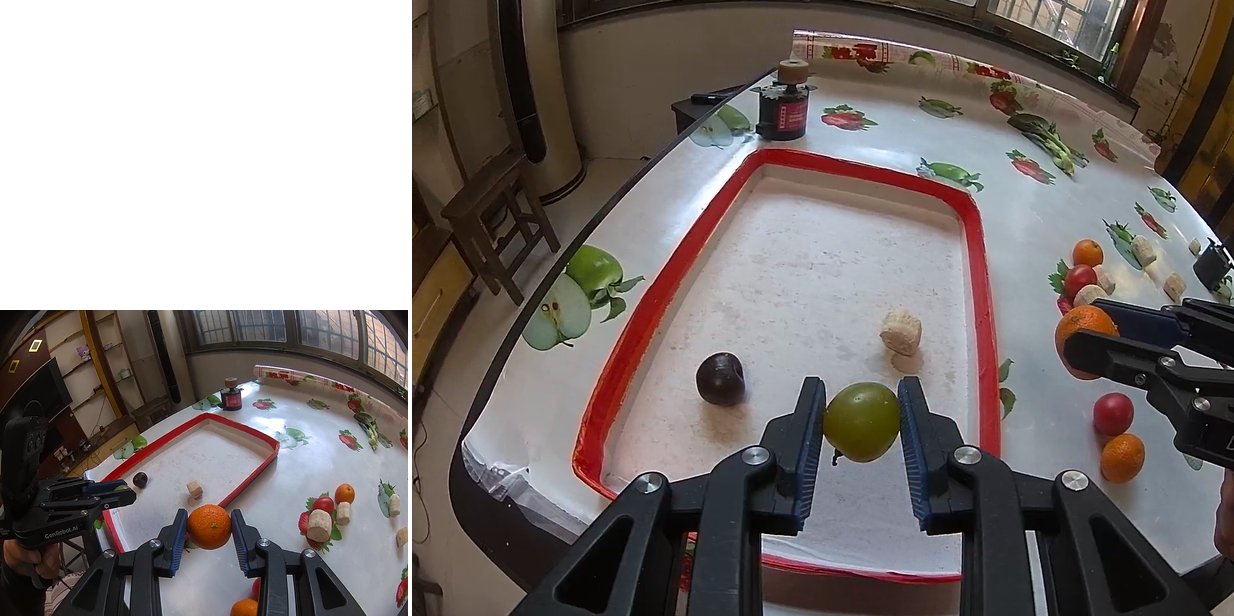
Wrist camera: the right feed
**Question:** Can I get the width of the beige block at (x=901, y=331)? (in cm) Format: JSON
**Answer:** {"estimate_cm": 2.4}

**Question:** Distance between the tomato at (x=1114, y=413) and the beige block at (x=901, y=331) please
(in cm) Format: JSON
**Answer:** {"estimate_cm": 16.2}

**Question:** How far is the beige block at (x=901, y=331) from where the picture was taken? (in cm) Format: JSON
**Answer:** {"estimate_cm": 20.8}

